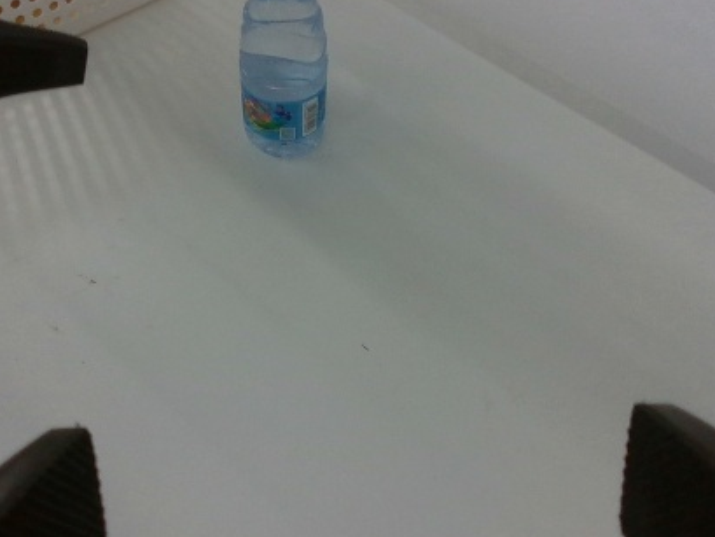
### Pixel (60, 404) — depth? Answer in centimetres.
47.4 cm

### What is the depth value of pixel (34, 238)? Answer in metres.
0.545 m

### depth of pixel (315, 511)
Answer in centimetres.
45.0 cm

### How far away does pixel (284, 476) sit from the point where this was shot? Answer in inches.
18.1 in

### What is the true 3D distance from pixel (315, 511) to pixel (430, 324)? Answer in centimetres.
15.2 cm

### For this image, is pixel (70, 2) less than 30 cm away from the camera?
no

